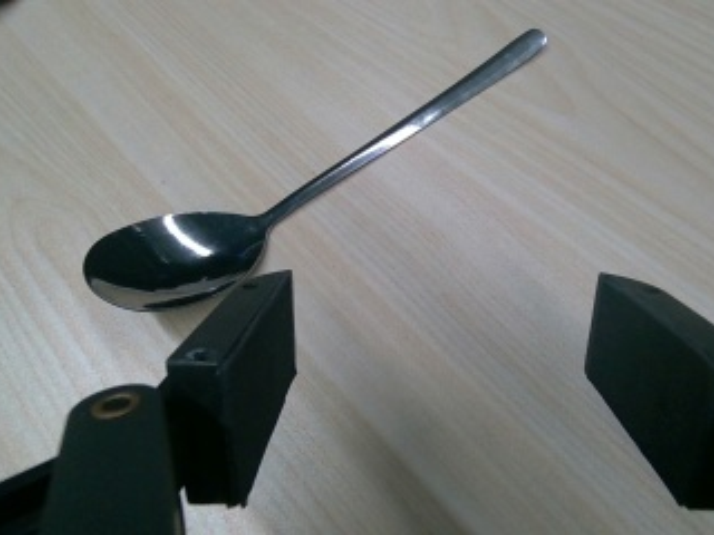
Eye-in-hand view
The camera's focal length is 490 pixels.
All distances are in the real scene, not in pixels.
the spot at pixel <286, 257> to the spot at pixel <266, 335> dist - 0.077 metres.
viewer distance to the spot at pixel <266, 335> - 0.083 metres.
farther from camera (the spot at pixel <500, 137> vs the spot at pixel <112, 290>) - The spot at pixel <500, 137>.
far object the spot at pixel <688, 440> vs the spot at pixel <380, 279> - The spot at pixel <380, 279>.
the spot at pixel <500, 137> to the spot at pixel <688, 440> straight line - 0.127 metres.
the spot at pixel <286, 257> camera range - 0.158 metres.
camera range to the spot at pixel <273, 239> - 0.161 metres.
